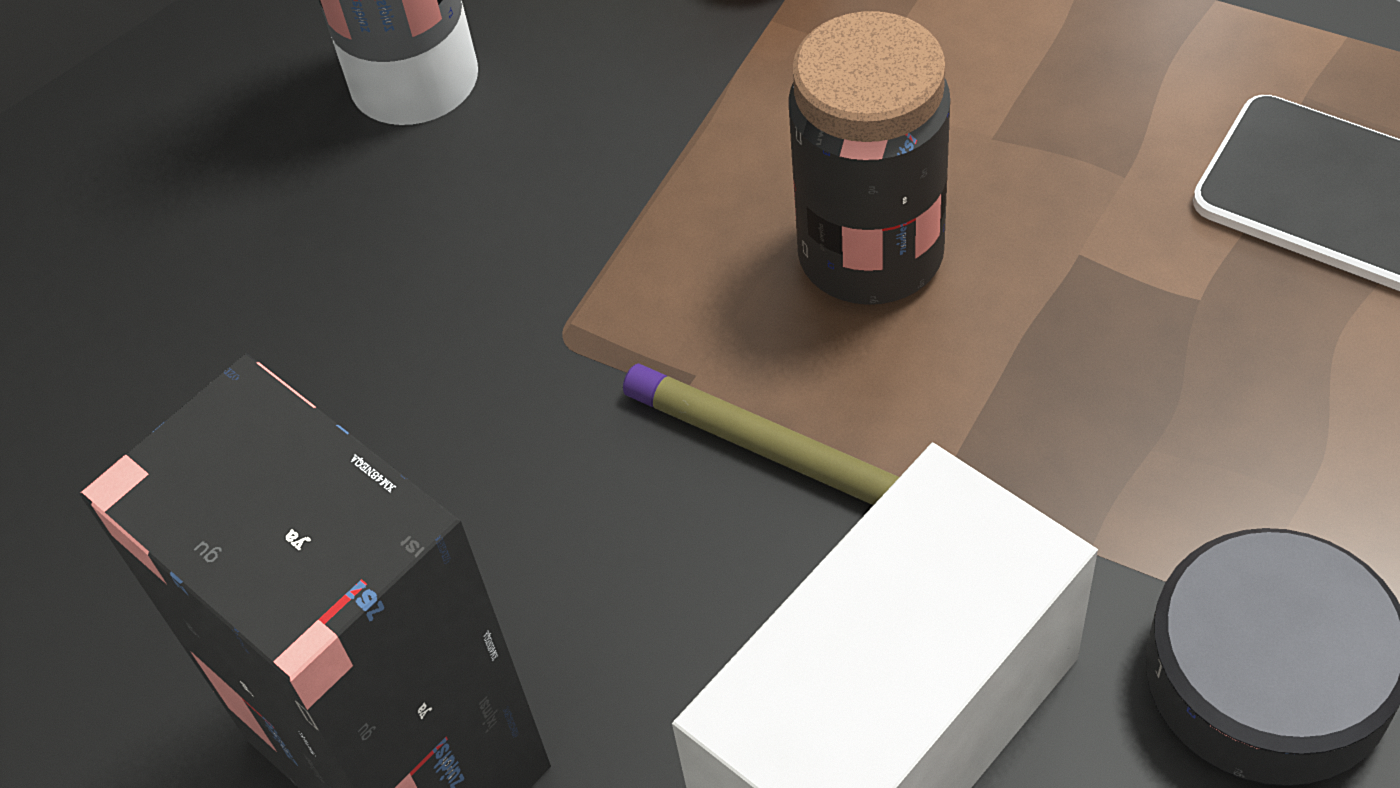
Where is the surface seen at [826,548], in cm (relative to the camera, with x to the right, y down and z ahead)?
(4.8, 5.8, 70.2)

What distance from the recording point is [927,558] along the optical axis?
60.5cm

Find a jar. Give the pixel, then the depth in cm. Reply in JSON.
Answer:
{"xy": [870, 156], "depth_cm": 68.5}

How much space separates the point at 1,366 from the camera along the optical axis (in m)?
0.784

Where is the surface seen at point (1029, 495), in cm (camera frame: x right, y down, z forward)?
(12.5, 3.8, 70.7)

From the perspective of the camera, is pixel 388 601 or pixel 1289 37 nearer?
pixel 388 601

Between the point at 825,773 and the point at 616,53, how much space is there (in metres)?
0.407

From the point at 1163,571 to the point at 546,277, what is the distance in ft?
0.921

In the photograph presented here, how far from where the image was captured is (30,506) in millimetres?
743

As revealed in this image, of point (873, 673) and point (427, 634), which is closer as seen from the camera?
point (427, 634)

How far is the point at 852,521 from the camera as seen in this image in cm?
70.8

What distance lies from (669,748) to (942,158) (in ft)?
0.798

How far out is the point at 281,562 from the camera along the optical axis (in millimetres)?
517

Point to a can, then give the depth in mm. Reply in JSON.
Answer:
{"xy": [1276, 656], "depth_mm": 624}

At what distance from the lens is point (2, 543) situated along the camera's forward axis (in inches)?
28.89

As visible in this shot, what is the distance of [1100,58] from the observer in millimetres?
832

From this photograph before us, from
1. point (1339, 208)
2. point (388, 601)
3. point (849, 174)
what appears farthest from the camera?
point (1339, 208)

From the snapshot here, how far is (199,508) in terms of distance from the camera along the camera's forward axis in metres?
0.529

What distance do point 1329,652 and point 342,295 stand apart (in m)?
0.419
